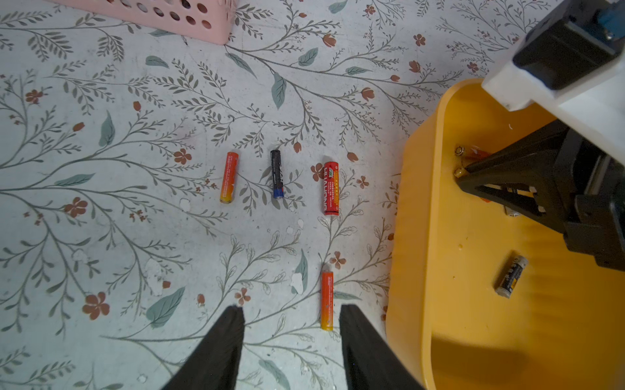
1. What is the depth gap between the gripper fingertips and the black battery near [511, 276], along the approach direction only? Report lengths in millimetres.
85 millimetres or so.
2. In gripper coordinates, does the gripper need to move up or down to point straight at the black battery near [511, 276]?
In the gripper frame, pointing straight at the black battery near [511, 276] requires the gripper to move down.
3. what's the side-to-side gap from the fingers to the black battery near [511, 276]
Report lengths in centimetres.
Around 20 centimetres to the right.
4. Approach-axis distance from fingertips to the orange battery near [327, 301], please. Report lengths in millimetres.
I'd say 62 millimetres.
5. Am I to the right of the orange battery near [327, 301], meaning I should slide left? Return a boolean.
false
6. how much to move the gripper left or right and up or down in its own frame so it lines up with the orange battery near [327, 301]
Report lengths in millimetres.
Shift 25 millimetres to the right and 70 millimetres down.
